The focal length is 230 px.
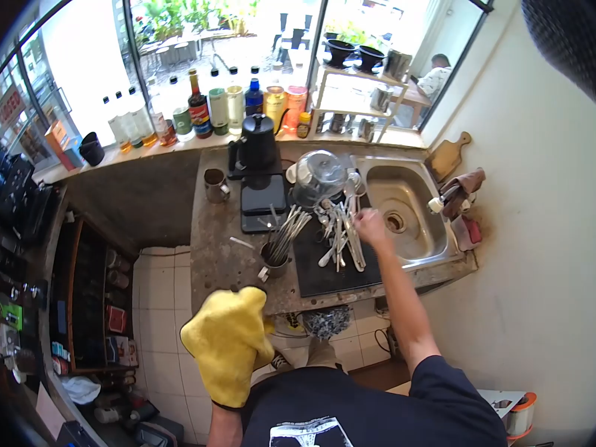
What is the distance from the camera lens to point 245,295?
39.5 centimetres

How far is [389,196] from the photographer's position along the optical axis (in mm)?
909

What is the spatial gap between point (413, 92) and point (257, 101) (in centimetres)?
154.9

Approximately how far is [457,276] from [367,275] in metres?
0.408

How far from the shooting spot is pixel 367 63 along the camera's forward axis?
59.5cm

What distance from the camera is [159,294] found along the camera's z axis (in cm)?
124.9

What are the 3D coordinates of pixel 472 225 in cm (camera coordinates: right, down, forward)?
(67.0, 0.6, 69.0)

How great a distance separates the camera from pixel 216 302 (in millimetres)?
402

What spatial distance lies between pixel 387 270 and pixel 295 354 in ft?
3.475

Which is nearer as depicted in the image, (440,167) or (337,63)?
(337,63)

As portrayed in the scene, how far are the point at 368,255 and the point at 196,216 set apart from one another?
1.783ft

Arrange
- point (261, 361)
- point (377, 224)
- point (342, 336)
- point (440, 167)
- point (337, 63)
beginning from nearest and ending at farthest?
point (261, 361)
point (377, 224)
point (337, 63)
point (440, 167)
point (342, 336)

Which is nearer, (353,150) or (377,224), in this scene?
(377,224)

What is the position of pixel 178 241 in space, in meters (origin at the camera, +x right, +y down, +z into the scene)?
(-0.802, 0.115, 1.384)

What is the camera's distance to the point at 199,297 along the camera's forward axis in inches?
22.01

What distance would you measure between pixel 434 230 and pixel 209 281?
2.905 feet

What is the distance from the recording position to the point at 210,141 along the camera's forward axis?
80.3 centimetres

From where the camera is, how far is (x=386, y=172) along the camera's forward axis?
2.948ft

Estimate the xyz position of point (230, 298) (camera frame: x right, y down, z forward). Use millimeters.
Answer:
(-128, 141, 403)

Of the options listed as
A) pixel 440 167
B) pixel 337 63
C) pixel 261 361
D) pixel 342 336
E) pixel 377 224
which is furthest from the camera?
pixel 342 336

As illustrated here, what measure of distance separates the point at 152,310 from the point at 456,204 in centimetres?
174.9

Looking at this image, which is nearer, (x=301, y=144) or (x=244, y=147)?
(x=244, y=147)

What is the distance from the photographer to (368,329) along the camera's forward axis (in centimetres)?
129.8
